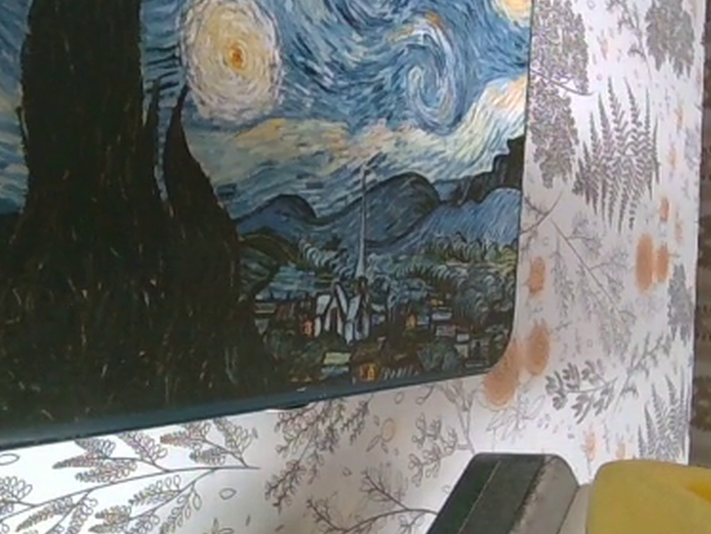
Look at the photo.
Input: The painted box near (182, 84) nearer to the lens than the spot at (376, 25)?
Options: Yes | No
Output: Yes
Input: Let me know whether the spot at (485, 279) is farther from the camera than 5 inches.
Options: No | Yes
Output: Yes
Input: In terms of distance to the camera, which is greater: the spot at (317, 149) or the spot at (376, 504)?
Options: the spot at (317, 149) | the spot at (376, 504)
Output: the spot at (376, 504)
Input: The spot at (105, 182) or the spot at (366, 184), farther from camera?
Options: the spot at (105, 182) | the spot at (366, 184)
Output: the spot at (366, 184)
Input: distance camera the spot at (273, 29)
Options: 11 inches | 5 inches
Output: 5 inches
